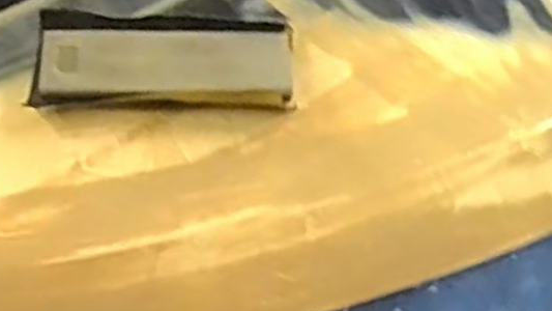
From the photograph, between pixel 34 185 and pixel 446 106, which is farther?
pixel 446 106

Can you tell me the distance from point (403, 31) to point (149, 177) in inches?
12.47

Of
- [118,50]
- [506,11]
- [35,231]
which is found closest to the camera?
[35,231]

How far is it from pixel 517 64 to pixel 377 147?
0.195m

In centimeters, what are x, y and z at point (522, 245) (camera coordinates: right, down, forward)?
(25.1, 9.2, 86.2)

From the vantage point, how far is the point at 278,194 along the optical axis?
0.764m

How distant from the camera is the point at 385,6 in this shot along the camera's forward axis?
2.926ft

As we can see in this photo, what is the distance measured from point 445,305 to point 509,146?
17.6 cm

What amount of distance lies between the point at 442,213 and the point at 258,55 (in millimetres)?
232

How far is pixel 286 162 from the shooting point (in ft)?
2.544

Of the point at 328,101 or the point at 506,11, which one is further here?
the point at 506,11

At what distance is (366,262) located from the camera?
773 millimetres

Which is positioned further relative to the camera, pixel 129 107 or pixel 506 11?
pixel 506 11

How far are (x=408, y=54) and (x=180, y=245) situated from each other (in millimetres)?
316

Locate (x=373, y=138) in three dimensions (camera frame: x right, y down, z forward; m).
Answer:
(0.093, -0.016, 0.800)

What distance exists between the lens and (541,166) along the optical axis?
834 mm

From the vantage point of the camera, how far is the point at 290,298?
2.473 feet

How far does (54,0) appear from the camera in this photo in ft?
2.771

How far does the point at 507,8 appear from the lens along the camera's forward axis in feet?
3.002

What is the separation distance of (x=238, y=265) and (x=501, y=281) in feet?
1.033

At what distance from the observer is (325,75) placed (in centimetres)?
82.3

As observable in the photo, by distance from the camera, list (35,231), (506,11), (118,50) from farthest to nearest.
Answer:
1. (506,11)
2. (118,50)
3. (35,231)

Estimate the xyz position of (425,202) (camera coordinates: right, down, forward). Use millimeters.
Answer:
(140, 45, 791)
